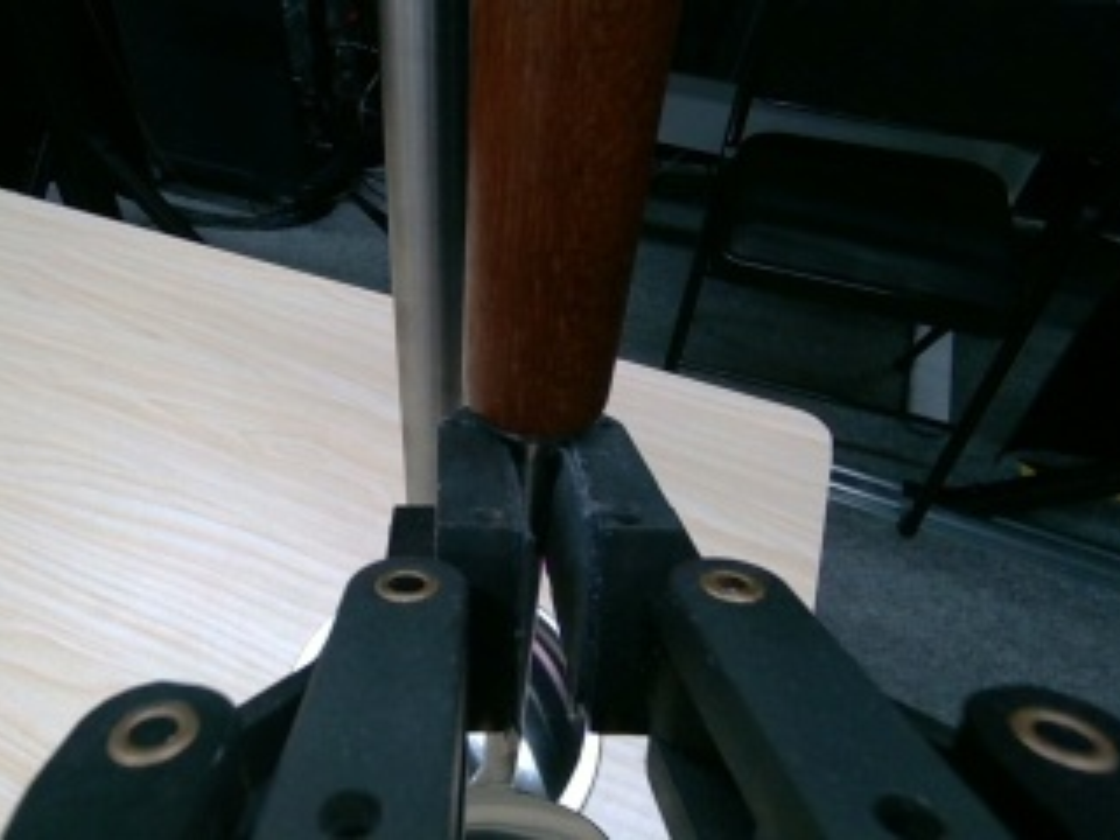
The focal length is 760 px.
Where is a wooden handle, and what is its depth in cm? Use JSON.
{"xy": [568, 57], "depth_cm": 7.0}
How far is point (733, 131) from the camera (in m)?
1.014
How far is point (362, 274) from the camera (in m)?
1.715
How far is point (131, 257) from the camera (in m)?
0.621
